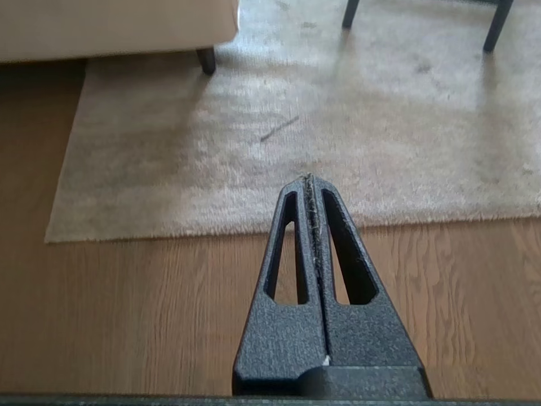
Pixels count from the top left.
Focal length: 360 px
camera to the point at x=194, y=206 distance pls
~78.8 cm
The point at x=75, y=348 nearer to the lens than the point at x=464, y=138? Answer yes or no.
yes
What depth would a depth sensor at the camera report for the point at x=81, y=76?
~97.7 cm
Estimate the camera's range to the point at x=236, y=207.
~77.9 cm
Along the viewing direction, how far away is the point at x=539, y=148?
~79.1 cm
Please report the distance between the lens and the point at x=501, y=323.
~64.6 cm
